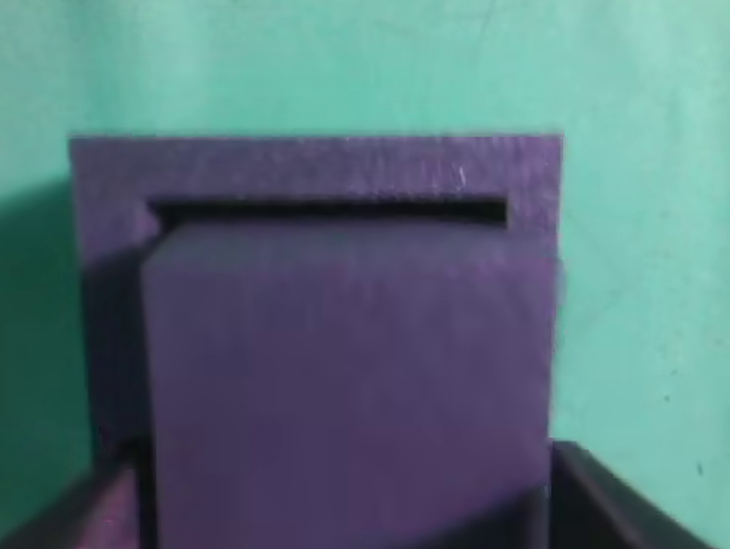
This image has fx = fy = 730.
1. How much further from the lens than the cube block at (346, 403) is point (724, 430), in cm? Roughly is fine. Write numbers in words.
twelve centimetres
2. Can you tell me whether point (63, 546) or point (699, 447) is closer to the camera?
point (63, 546)
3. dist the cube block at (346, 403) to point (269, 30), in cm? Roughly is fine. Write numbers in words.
thirteen centimetres
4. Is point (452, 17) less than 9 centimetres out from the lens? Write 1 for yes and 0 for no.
0
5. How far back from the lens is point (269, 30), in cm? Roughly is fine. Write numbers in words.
twenty centimetres
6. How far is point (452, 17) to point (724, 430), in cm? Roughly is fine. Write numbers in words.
fifteen centimetres
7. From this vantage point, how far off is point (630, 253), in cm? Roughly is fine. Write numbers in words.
twenty-one centimetres
